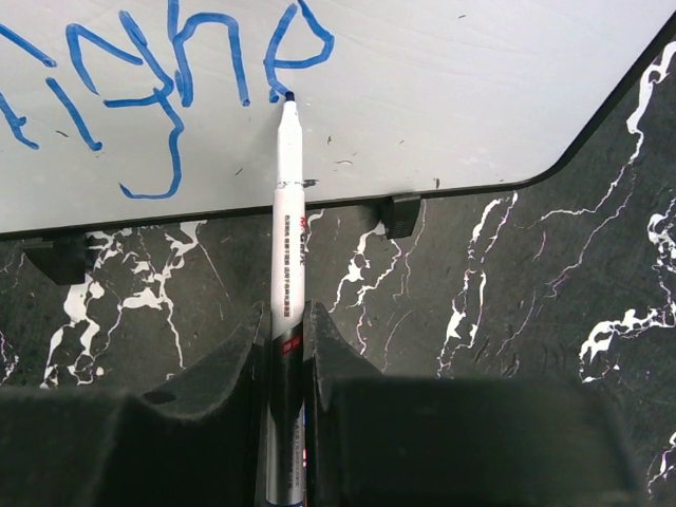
Query: Tell me the distance from the viewpoint to the spot at pixel <306, 108>. (Unit: cm) No need to be exact. Leave out the unit.
Result: 16
Query: Check: the spot at pixel <239, 171> nearer than 8 centimetres to camera? Answer yes or no.
Result: no
Query: Work out how far the spot at pixel <383, 145> is from the camera's viewpoint. (Unit: cm) No need to be exact. Leave out the unit.
Result: 18
Query: What's the spatial distance between the spot at pixel <120, 94> and the spot at pixel <383, 145>? (Unit: cm) No need to be exact. Leave out the unit.
Result: 9
Query: Is the spot at pixel <120, 94> nearer than 9.3 centimetres to the camera or not? Answer yes or no.
Result: no
Query: Figure out whether the spot at pixel <340, 63> or the spot at pixel <598, 163> is nearer the camera.
Result: spot at pixel <340, 63>
Query: Depth of the spot at pixel <431, 143> from the viewer? (Unit: cm) No need to be exact. Leave out the unit.
Result: 18
Query: What is the Euclidean distance between the spot at pixel <431, 143> and the spot at pixel <239, 171>? (Unit: cm) No need to be exact. Leave out the unit.
Result: 8
